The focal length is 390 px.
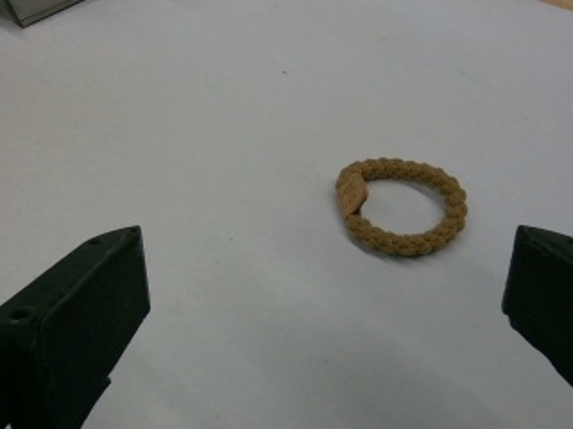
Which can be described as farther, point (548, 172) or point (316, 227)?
point (548, 172)

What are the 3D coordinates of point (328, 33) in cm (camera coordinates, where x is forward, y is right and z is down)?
(26.6, 2.9, -12.5)

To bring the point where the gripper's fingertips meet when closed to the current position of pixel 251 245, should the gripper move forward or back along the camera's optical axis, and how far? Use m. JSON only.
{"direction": "forward", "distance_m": 0.046}

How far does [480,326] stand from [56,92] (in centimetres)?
23.7

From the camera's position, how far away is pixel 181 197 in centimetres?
17.3

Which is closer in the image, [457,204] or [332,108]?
[457,204]

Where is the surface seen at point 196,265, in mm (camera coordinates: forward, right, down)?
(152, -35, 20)

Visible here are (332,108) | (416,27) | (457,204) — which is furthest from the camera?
(416,27)

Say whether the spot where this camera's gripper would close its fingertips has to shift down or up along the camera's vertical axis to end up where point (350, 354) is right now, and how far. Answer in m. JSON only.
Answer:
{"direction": "down", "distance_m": 0.042}

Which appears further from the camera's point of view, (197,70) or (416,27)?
(416,27)

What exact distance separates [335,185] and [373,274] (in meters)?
0.05

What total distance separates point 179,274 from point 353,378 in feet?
0.24

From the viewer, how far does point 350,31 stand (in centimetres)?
26.9

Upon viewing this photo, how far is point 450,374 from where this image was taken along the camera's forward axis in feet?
0.43

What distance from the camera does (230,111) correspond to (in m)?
0.21

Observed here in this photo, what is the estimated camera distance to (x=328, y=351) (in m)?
0.13

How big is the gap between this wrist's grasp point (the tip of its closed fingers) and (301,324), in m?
0.04

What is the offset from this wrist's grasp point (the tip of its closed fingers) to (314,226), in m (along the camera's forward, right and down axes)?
(0.054, 0.002, -0.001)

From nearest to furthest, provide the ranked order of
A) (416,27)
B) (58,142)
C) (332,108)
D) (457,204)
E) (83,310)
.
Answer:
(83,310)
(457,204)
(58,142)
(332,108)
(416,27)

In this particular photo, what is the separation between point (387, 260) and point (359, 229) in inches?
0.66

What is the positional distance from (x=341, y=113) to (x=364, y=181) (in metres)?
0.06

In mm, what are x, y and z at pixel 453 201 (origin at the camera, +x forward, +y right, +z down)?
(170, 74, -6)

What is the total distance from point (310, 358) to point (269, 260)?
4.1 centimetres

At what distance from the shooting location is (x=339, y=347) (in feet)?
0.44

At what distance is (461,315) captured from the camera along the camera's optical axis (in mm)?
144

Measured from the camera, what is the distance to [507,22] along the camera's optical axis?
0.29m

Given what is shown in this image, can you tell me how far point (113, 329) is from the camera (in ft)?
0.25
